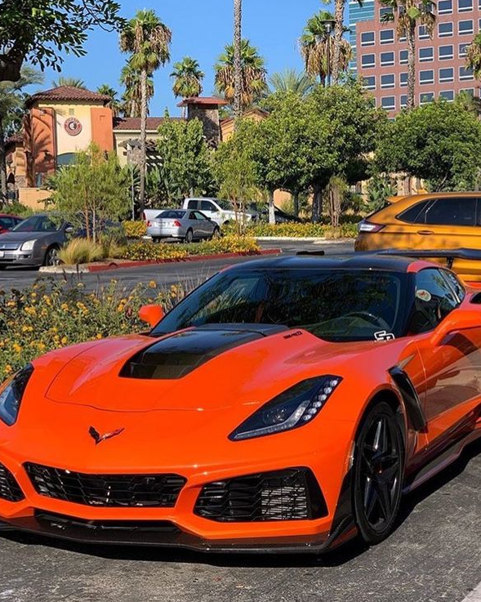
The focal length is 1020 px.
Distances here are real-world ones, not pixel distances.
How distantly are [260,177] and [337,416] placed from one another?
46.5 m

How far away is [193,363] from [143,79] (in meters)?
58.8

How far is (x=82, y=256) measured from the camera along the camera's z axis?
88.0 feet

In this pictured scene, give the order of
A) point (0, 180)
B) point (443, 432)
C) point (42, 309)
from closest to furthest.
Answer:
point (443, 432) < point (42, 309) < point (0, 180)

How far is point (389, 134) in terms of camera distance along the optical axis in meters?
53.9

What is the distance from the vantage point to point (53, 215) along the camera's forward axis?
28139 mm

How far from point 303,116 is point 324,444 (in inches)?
1875

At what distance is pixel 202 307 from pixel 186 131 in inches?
2248

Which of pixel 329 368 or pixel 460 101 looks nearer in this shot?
pixel 329 368

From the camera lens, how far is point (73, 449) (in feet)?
14.1

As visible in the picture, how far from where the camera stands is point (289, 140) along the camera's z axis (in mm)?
49392

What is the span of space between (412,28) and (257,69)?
14.7 metres

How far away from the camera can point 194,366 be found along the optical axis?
476 cm

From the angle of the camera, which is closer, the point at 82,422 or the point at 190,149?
the point at 82,422

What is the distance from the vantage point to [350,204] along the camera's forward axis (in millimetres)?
62791

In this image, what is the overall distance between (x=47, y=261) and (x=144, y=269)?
119 inches

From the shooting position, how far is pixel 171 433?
4280 millimetres

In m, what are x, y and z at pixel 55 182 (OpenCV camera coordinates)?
(-5.25, -3.35, 28.97)

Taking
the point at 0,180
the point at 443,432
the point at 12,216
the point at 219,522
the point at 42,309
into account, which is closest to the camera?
the point at 219,522

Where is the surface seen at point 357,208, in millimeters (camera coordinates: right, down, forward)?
(7177, -5670, 62658)

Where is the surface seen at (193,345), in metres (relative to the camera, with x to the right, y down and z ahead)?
(-0.23, 0.22, 5.05)

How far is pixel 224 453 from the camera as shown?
415cm

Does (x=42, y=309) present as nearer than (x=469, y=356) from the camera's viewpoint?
No
